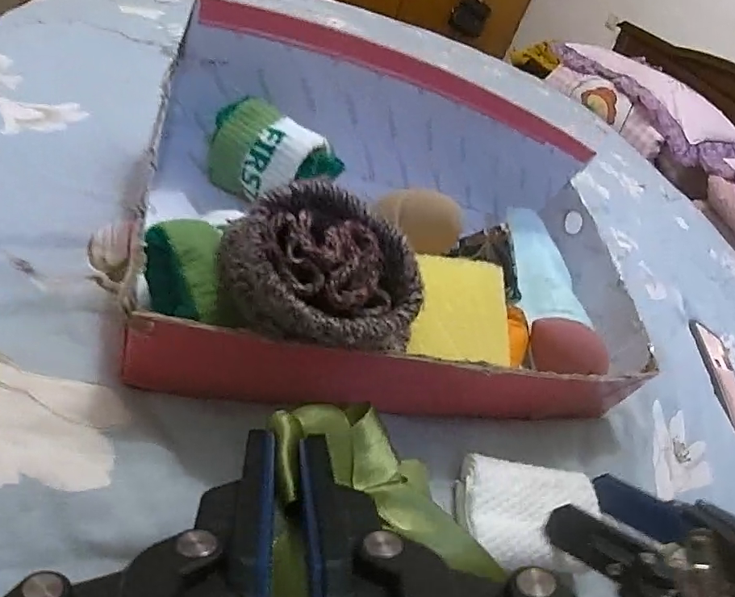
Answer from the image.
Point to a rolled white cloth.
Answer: 526,503
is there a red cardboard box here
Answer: Yes
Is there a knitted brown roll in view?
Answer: Yes
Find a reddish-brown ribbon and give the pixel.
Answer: Not in view
